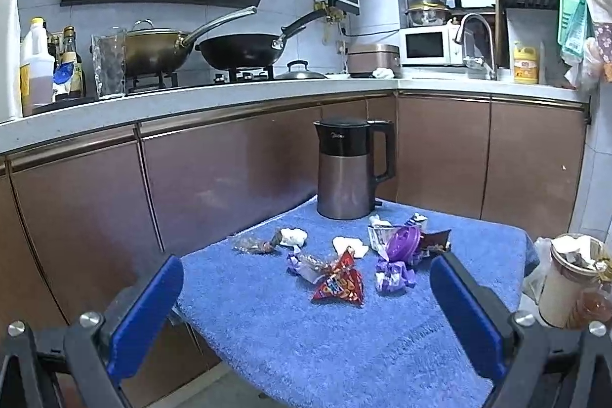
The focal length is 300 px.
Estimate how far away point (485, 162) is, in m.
1.162
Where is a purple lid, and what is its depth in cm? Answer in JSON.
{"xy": [405, 240], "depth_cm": 50.9}
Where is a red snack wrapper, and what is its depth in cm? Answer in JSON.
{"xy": [345, 282], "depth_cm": 44.9}
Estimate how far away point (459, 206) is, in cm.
128.2
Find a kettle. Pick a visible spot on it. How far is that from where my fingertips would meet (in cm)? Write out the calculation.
Where the fingertips would meet: pixel (306, 244), depth ≈ 13.1 cm
Kettle: pixel (348, 182), depth ≈ 73.2 cm
Forward = object depth − fingertip depth = 73.2 − 13.1 = 60.1 cm
Right of the fingertips ≈ 10.1 cm
Down from the fingertips ≈ 0.6 cm
Distance = √(forward² + right² + down²) = √(60.1² + 10.1² + 0.6²) = 60.9 cm
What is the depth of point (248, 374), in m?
0.329
